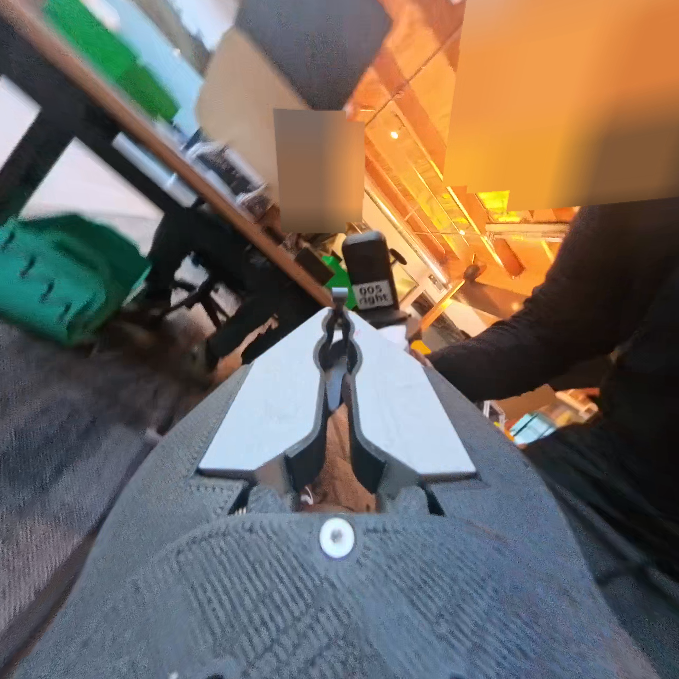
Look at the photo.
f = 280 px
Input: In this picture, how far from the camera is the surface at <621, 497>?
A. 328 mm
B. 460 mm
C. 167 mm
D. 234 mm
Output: D
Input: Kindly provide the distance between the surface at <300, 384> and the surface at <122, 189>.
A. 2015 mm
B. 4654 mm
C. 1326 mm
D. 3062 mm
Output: D
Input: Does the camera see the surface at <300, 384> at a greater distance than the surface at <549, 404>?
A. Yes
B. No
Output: B
